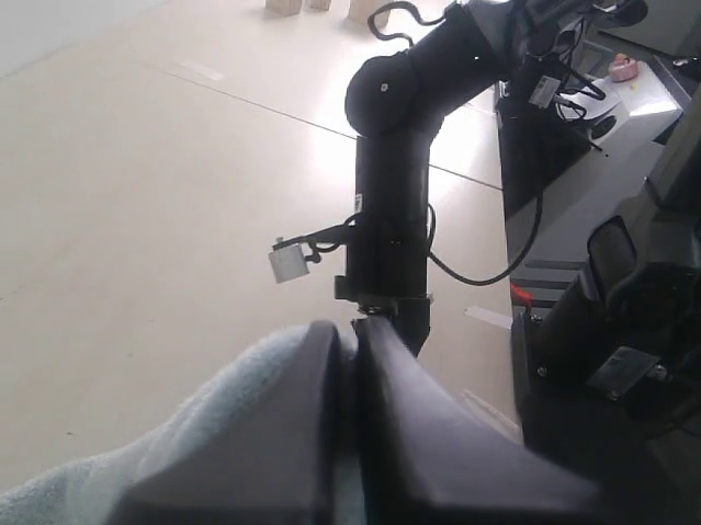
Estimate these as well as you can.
Find the distance between the spot at (x=148, y=383) and the spot at (x=653, y=408). Give it in cm. 47.8 cm
Okay, how far behind the spot at (x=633, y=213) does the spot at (x=653, y=408) sit (cm)? 10.2 cm
From where this photo was taken, how far away is the spot at (x=303, y=114) (cm)? 83.6 cm
In this picture, how far from the camera is the spot at (x=216, y=162) (cm)? 67.7 cm
